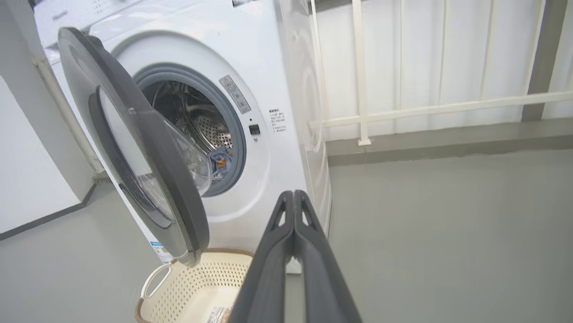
The surface at (475,19) and the surface at (460,100): how much farther off is the second one? (Unit: mm) Leave out the unit.
149
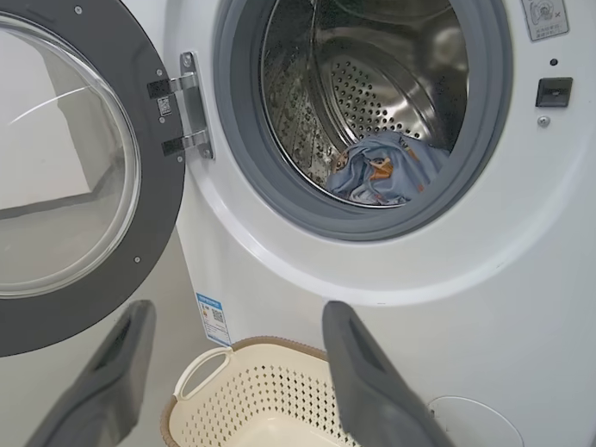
The surface at (523,338) and the surface at (306,71): how much farther off is the second one? (Unit: mm) Leave out the unit.
295
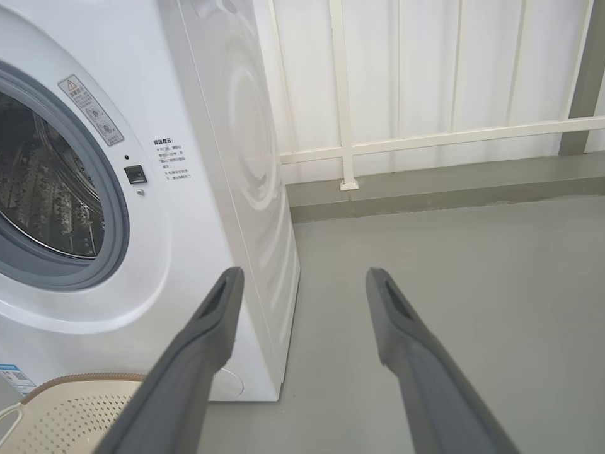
The surface at (229,176) and the surface at (328,334): how much farther off is the second one? (Unit: mm) Leave out the unit.
298
